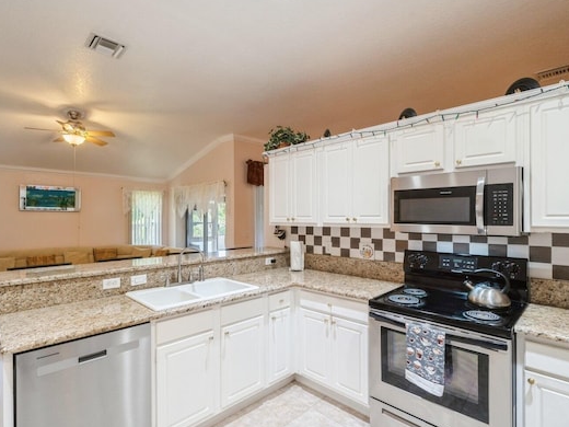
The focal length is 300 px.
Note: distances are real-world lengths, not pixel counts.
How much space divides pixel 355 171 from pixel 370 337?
4.19 feet

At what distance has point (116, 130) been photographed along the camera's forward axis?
4400 mm

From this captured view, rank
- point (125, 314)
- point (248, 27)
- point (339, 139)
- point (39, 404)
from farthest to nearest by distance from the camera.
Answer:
point (339, 139) > point (248, 27) > point (125, 314) > point (39, 404)

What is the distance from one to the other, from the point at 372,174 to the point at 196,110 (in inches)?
97.4

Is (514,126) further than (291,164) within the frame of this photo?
No

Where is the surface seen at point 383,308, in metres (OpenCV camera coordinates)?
(0.64, 0.62, 1.96)

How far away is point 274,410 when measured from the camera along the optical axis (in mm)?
2261

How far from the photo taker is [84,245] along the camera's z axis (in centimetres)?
597

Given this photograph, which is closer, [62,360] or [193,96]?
[62,360]

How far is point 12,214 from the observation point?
522 centimetres

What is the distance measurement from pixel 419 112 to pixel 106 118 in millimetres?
3947

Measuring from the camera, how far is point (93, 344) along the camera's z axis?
4.77 feet

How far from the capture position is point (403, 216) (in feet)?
7.33

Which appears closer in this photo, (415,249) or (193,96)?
(415,249)

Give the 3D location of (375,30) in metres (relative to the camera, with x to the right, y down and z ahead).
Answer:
(0.64, -1.29, 2.15)

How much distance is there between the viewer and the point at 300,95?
3.22m

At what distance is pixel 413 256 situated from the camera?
243 centimetres

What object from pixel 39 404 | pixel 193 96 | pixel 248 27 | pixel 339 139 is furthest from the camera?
pixel 193 96

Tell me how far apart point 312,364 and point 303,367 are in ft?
0.37

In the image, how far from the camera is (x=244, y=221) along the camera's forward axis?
16.1 feet

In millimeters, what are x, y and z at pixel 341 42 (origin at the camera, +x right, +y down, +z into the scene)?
(427, -1290, 2295)

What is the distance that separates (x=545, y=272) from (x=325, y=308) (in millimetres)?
1440

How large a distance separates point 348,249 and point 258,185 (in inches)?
98.6
